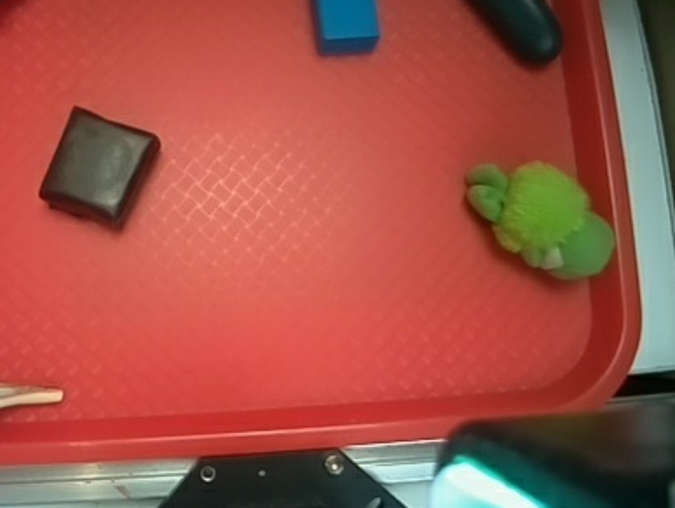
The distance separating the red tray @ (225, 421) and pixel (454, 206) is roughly 16 centimetres.
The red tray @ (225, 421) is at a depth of 27 centimetres.
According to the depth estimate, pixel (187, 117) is 30 centimetres from the camera.
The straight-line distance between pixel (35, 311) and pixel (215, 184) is 11 centimetres.
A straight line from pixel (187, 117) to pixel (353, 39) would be 9 centimetres long.
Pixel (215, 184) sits 29 centimetres from the camera.
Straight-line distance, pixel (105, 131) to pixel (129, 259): 6 centimetres.
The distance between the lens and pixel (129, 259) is 28 centimetres.
